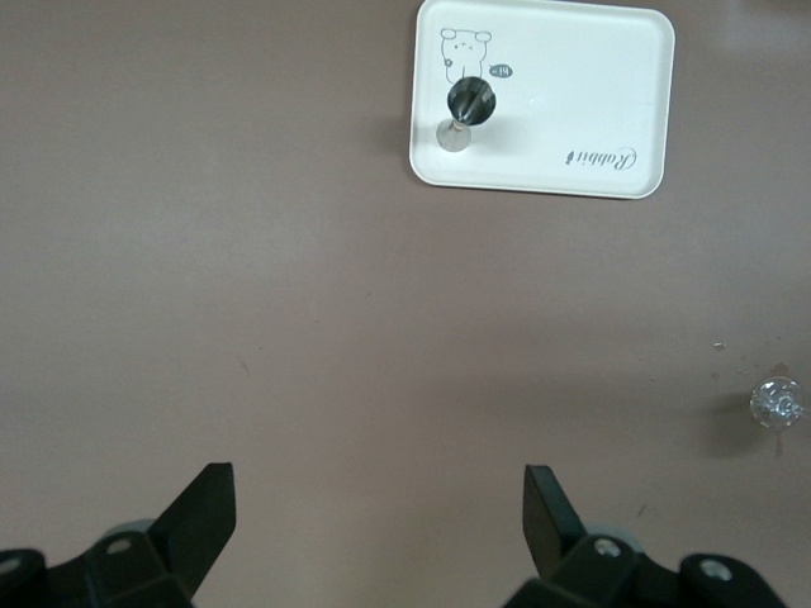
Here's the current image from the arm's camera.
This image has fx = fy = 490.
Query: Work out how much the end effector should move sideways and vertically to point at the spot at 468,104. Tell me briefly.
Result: 6.6 centimeters right and 23.1 centimeters up should do it.
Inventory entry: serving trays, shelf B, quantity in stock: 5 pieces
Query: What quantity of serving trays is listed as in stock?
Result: The entry lists 5 pieces in stock.
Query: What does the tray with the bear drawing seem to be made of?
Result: It seems to be made of smooth plastic.
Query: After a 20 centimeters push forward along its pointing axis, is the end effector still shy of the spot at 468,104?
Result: yes
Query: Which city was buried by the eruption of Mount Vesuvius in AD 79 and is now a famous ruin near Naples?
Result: Pompeii
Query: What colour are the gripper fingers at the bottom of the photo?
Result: Black
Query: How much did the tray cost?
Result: Can't tell from the photo
